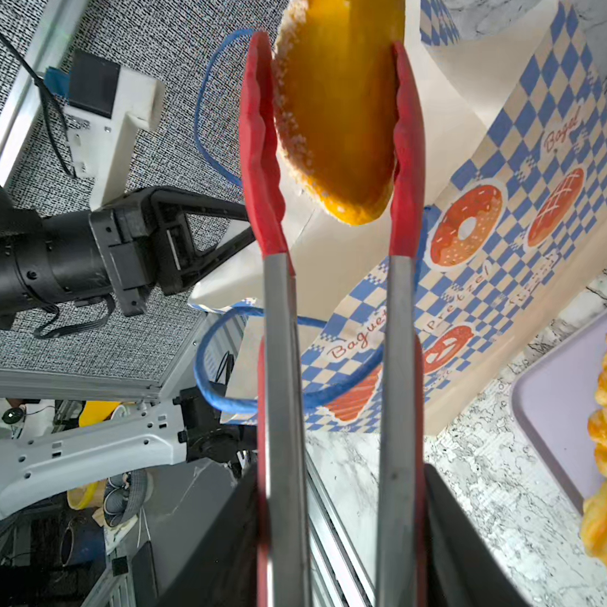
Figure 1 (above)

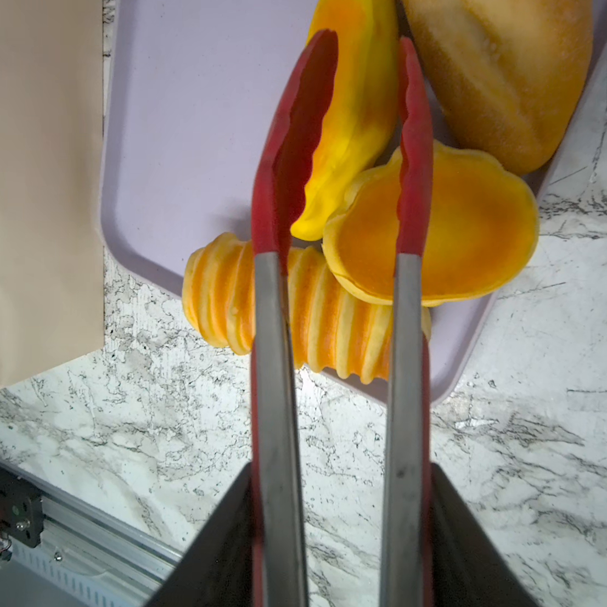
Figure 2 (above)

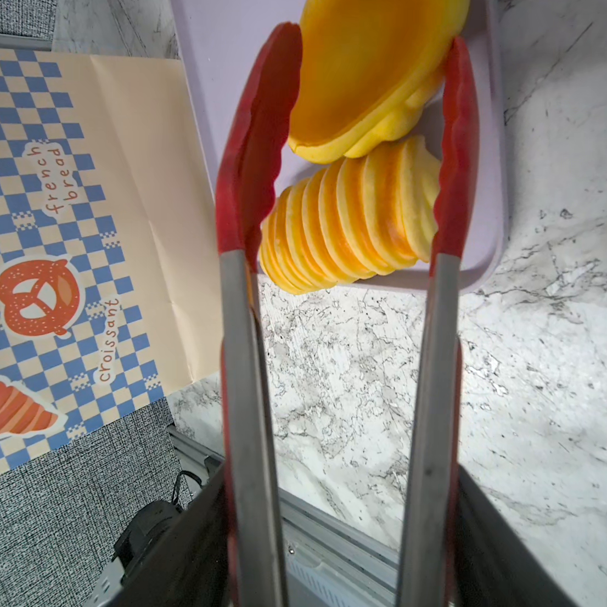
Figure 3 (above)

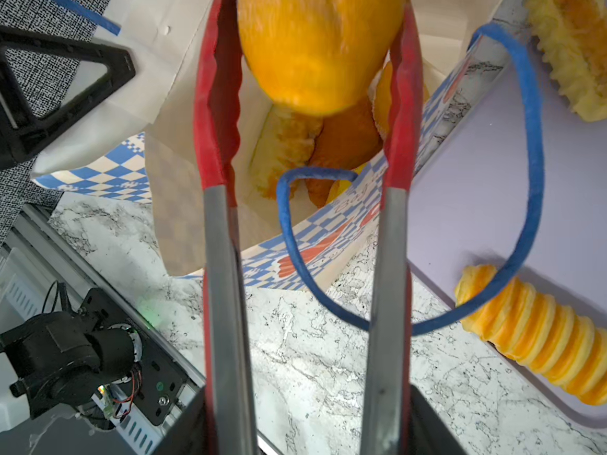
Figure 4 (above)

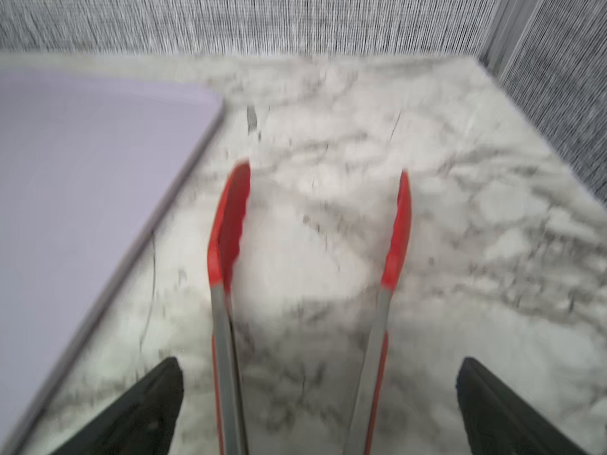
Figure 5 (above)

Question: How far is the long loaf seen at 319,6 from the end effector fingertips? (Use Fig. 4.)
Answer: 10.8 centimetres

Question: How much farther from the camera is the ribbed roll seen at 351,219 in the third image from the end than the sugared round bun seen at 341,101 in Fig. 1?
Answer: 7.2 centimetres

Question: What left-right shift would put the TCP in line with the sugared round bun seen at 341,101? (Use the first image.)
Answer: 0.1 centimetres to the right

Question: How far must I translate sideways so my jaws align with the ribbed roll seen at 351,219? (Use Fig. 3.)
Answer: 0.6 centimetres to the right

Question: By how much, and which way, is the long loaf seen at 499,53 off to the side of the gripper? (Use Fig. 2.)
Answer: 6.3 centimetres to the right

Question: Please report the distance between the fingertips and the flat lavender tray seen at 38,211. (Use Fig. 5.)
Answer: 23.3 centimetres

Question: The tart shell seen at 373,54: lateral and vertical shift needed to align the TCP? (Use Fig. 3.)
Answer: 1.4 centimetres to the right, 9.4 centimetres up

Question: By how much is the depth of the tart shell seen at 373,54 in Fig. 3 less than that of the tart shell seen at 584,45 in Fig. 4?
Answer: 18.8 centimetres

